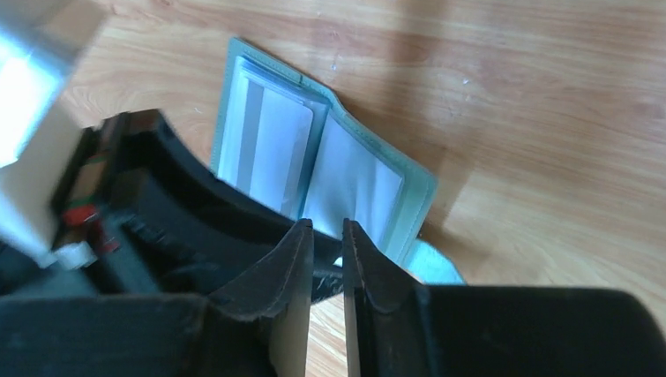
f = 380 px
camera distance the spot at column 482, row 217 minus the spot at column 548, row 327:
145 mm
camera distance the spot at column 452, row 260 minus the spot at column 380, row 257:
94 mm
camera distance the spot at column 378, row 56 minus the spot at column 599, row 123:
41 mm
3D dist the spot at column 380, row 257 to the spot at column 599, row 123:
103 mm
depth at the spot at column 161, row 64:
282 mm
d(the spot at column 161, row 64, the spot at column 378, row 56):
185 mm
